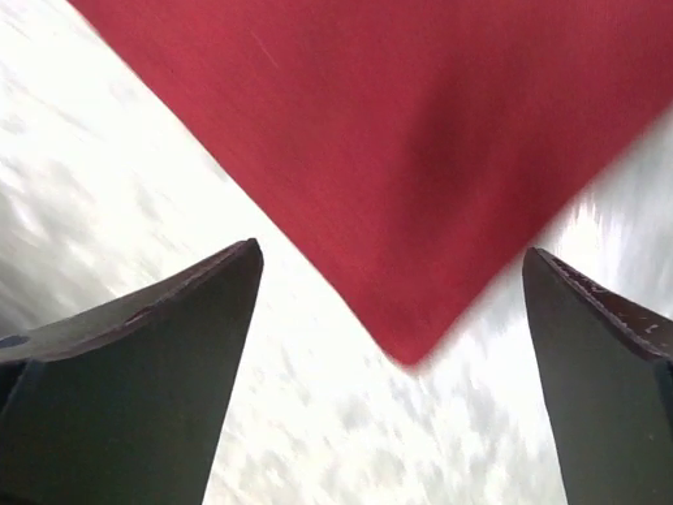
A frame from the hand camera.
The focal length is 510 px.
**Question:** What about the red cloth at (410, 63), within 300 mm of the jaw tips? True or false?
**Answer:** True.

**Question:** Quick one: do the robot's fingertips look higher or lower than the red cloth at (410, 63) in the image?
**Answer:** Lower.

